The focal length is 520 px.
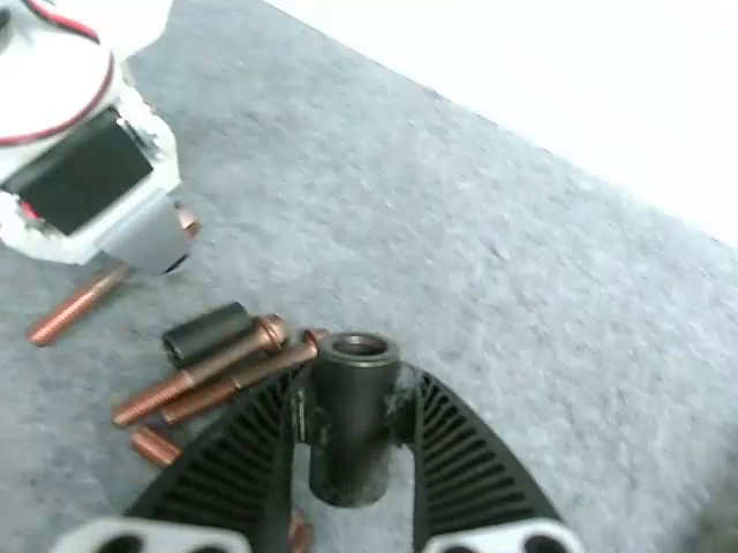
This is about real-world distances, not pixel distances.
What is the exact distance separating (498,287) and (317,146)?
0.155 m

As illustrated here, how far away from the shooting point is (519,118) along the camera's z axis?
432mm

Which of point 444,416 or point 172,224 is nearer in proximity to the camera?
point 444,416

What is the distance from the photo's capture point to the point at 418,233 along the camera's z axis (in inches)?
12.19

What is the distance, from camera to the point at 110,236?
0.471 feet

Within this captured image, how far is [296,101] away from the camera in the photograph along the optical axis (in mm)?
386

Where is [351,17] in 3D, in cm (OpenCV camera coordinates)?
(-2.8, -23.4, 47.0)

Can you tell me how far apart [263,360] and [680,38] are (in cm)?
34.4

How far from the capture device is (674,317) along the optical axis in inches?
12.24

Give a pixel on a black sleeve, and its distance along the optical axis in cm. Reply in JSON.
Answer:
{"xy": [349, 437], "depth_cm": 11.5}

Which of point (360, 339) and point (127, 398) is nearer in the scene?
point (360, 339)

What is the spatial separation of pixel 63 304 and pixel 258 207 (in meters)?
0.115

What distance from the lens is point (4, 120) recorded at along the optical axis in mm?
112

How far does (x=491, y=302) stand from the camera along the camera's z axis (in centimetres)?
28.2

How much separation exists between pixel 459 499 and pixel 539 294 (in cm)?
22.4

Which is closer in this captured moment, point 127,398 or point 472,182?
point 127,398

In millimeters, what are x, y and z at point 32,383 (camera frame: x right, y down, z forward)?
(-129, 39, 192)

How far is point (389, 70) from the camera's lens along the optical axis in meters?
0.463
